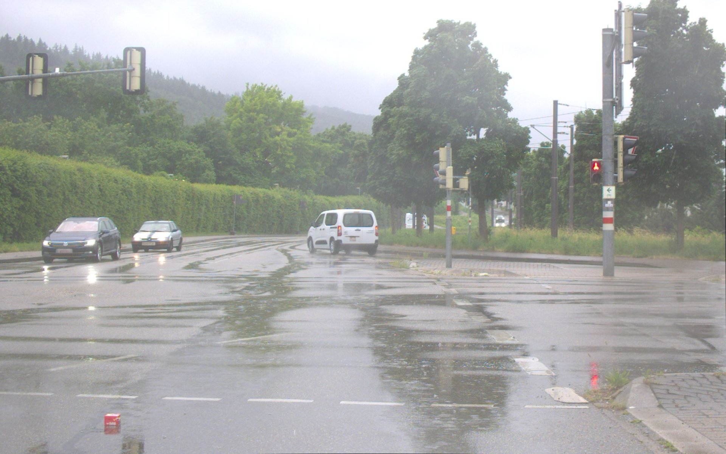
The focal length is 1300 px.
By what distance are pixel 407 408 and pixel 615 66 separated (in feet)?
75.2

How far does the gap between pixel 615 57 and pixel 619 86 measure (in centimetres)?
72

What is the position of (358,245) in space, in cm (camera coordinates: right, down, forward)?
(-9, 89, 5005)

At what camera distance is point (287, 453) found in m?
8.09

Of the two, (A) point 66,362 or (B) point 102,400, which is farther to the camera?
(A) point 66,362

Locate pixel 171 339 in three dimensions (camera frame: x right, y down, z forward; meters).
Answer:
(-2.24, 1.37, 15.34)

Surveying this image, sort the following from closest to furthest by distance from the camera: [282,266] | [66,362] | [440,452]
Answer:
[440,452] < [66,362] < [282,266]

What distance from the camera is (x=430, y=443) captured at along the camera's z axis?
8.28m

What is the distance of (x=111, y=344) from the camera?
14275mm

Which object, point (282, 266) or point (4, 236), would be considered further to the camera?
point (4, 236)

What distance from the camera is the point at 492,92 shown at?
52549 mm

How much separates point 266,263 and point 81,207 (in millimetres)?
25169

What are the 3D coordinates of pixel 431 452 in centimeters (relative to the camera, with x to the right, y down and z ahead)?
(44, 141, 799)

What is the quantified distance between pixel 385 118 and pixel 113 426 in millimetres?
56564

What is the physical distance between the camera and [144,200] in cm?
7612

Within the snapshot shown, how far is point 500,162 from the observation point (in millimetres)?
51879

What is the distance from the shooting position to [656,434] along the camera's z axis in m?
8.79

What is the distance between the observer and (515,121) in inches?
2178

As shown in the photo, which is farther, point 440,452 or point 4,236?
point 4,236

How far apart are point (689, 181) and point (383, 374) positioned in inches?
1389

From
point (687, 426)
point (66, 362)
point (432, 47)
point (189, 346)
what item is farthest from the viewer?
point (432, 47)

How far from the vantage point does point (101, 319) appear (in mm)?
17835

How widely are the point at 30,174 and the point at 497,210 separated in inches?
773
